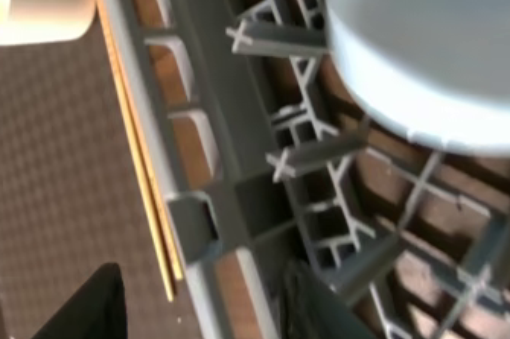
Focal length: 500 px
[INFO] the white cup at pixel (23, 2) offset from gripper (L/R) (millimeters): left by 111
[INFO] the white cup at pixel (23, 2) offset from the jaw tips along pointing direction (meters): 0.25
